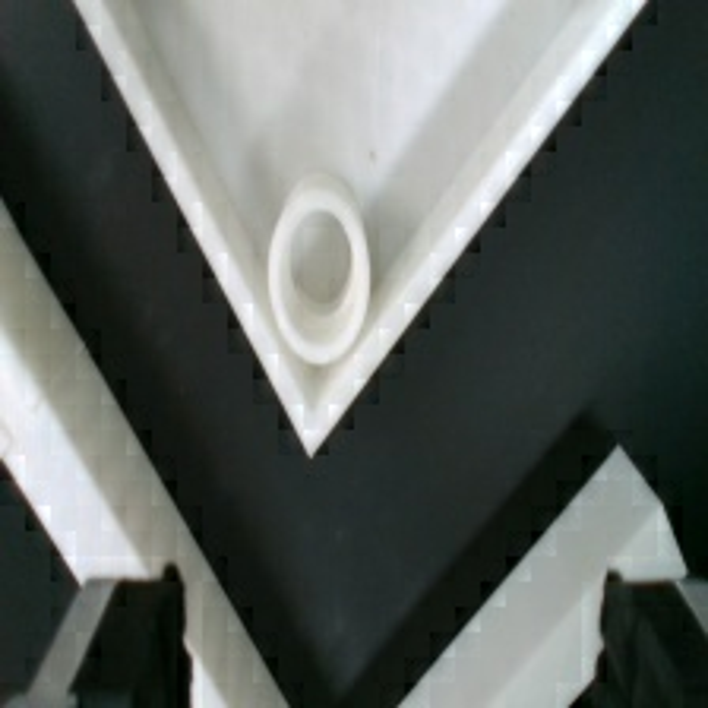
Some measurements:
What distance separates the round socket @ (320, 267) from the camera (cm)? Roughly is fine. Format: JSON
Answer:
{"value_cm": 18}
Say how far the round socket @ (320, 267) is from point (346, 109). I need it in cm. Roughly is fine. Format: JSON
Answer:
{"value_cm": 3}
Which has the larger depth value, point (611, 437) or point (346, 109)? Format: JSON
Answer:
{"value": "point (611, 437)"}
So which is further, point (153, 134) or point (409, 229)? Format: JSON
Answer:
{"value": "point (409, 229)"}
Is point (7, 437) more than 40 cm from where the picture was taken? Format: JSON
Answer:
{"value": false}
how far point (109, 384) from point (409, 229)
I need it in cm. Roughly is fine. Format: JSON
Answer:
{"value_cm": 12}
